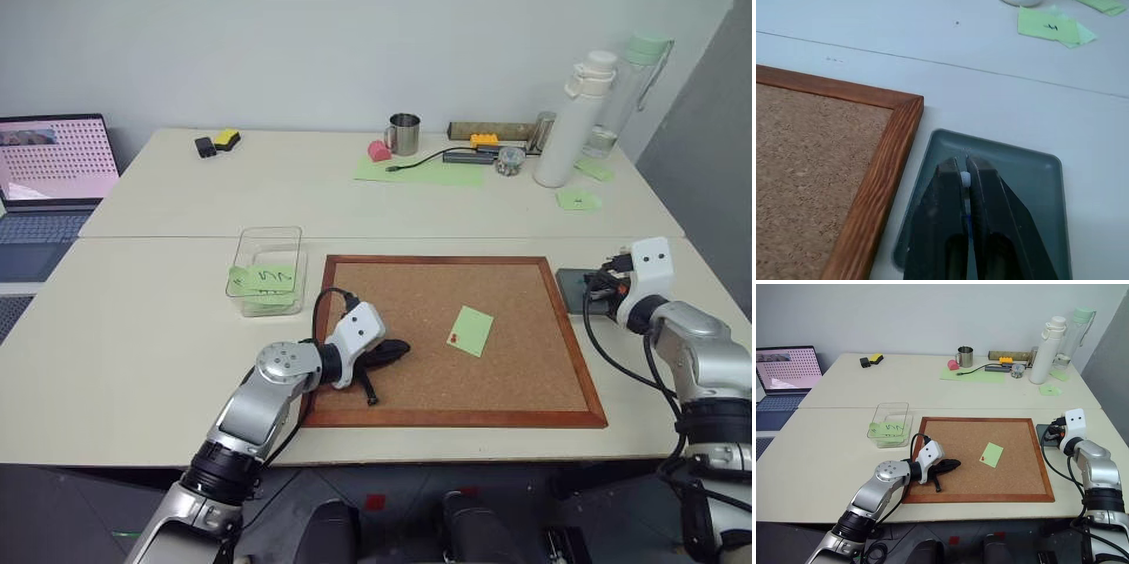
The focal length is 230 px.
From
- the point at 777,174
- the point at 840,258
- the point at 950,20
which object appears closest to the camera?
the point at 840,258

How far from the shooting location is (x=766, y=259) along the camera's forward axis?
0.108 meters

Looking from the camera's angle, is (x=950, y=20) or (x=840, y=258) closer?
(x=840, y=258)

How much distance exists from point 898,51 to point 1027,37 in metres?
0.159

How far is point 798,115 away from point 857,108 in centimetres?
4.1

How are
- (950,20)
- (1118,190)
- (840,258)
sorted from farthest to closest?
(950,20) → (1118,190) → (840,258)

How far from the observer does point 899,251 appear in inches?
4.69

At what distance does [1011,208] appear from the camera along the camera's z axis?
67 millimetres

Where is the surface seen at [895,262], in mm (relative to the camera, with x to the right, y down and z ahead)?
(-23, 62, 115)

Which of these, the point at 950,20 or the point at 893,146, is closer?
the point at 893,146

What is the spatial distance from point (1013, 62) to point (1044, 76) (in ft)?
0.113

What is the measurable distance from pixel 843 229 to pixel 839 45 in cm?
18.6

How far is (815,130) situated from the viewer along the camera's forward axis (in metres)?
0.154

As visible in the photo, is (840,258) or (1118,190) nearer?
(840,258)

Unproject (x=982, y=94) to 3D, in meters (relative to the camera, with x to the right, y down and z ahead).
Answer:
(0.038, -0.040, 0.205)

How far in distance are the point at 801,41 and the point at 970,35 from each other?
0.179m

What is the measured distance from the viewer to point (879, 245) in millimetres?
122

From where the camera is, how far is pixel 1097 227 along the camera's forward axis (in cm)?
14.0

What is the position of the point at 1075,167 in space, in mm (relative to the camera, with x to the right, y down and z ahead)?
(99, 20, 166)

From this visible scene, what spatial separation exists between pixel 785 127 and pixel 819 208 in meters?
0.067

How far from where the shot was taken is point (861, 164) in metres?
0.142

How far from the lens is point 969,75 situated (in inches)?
8.70

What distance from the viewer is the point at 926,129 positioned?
173 mm
